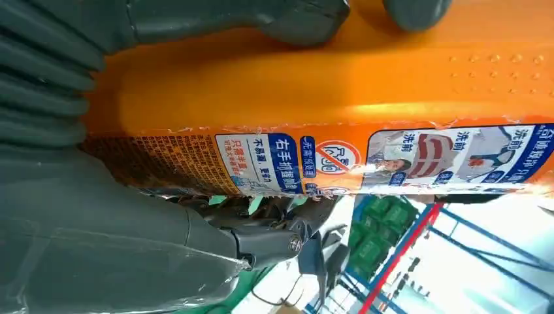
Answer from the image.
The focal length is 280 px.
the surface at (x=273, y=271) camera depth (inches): 30.1
